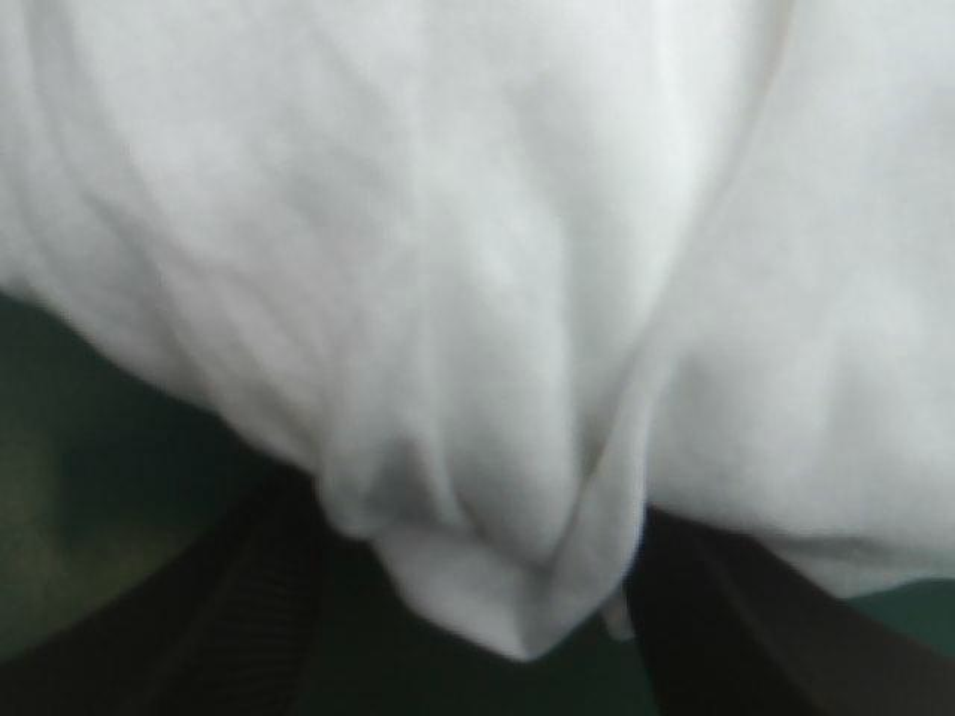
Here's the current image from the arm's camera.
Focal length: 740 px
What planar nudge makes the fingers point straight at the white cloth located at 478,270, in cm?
left by 0.1; up by 4.8
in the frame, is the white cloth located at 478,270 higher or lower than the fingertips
higher
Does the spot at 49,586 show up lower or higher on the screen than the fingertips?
lower
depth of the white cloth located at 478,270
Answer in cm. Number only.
8.5
